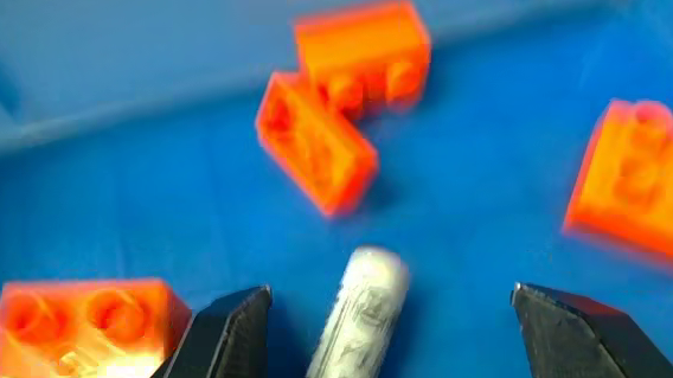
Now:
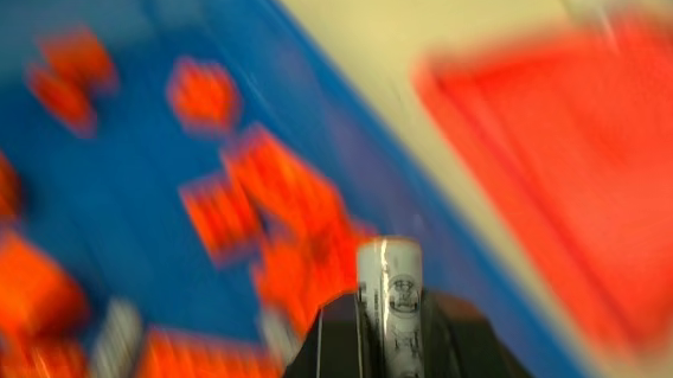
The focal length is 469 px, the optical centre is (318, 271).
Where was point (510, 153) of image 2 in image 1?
out of view
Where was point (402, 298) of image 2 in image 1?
moved
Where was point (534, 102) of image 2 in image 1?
out of view
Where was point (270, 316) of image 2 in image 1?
out of view
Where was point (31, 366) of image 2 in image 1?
out of view
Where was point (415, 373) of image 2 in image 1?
on the gripper
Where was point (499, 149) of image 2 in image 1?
out of view
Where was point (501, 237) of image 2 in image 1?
out of view
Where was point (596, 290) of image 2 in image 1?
out of view
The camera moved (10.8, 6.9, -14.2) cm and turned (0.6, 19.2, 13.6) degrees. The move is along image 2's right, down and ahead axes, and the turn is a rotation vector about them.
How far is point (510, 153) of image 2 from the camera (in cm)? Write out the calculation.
Match in image 1: out of view, so can't triangulate
Estimated depth: about 29.7 cm
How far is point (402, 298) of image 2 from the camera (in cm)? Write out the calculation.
Match in image 1: it moved, so can't triangulate
Estimated depth: about 8.8 cm
